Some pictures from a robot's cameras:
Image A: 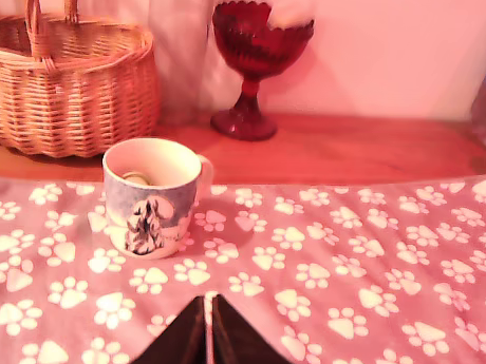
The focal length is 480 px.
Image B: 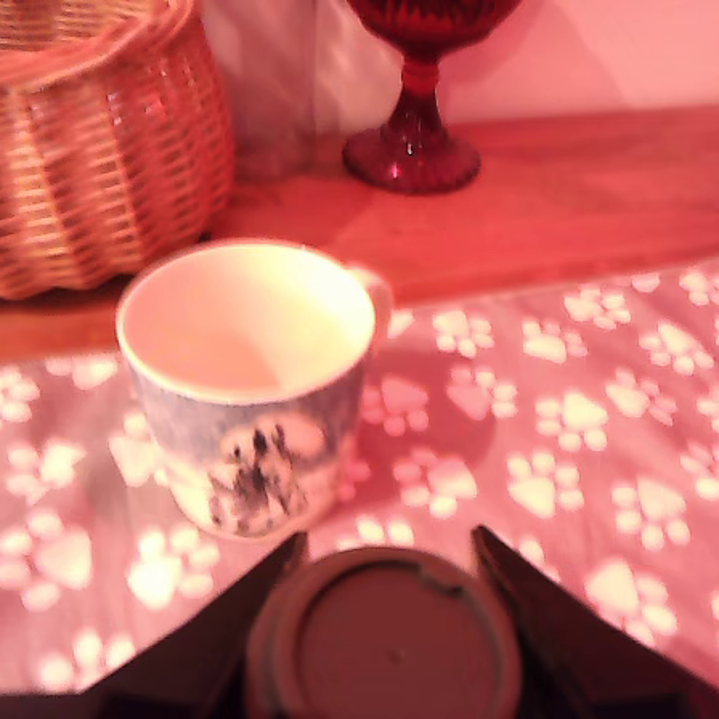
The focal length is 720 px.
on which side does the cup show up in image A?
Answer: left
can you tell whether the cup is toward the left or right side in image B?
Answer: left
